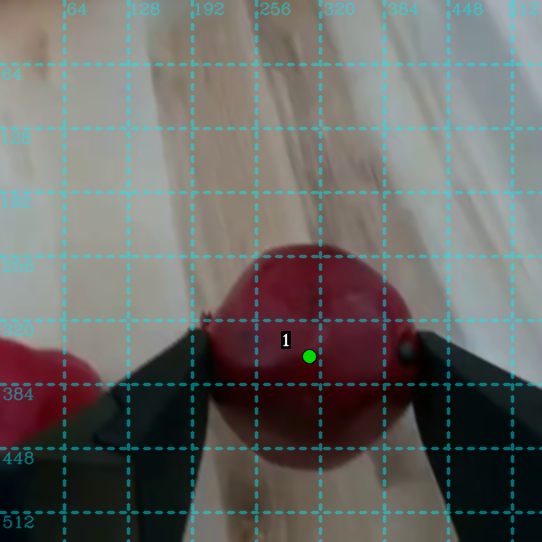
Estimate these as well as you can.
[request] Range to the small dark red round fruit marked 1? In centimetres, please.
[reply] Around 9.2 centimetres.
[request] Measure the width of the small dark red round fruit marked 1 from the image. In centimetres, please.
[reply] My estimate is 4.3 centimetres.
